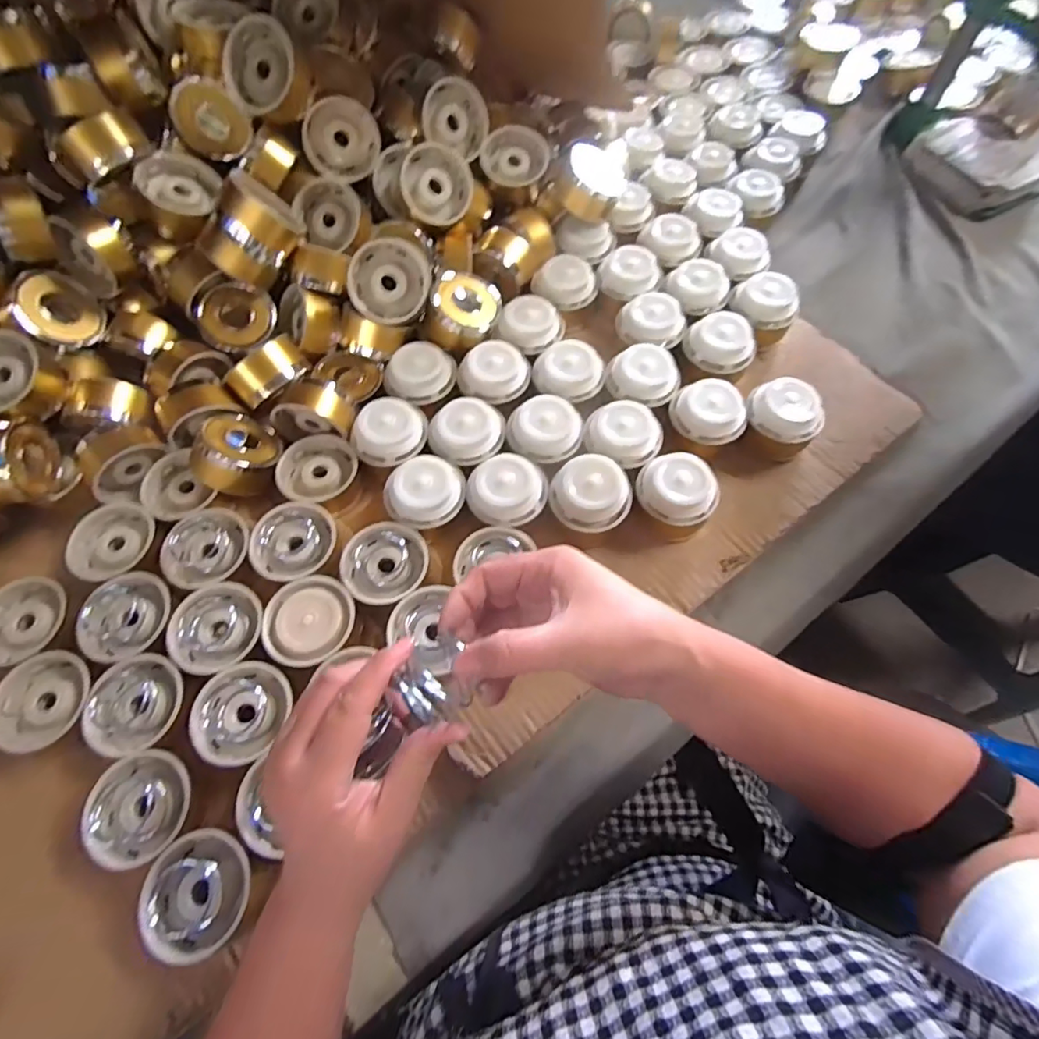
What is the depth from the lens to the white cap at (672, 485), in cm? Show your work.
Edge pixels: (634, 490), (719, 490)
Actual size across the line of sight ≈ 6.9 cm
Size in the image = 719 - 634 = 85 px
Focal length ≈ 560 px
Depth = focal length × actual size / size in the image = 560 × 6.9 / 85 = 45.5 cm
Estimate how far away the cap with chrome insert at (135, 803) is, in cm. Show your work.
Edge pixels: (135, 754), (135, 869)
Actual size across the line of sight ≈ 7.6 cm
Size in the image = 869 - 754 = 115 px
Depth = focal length × actual size / size in the image = 560 × 7.6 / 115 = 37.0 cm
